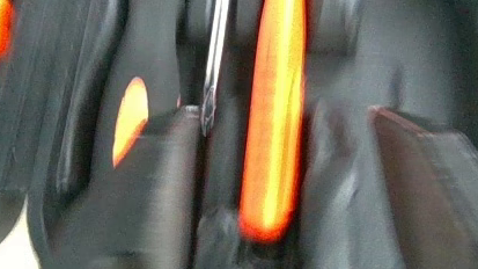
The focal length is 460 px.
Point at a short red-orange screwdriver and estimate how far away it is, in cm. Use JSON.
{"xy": [276, 109], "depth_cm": 12.8}
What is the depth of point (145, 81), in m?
0.132
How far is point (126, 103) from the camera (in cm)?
12.9
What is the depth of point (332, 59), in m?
0.145
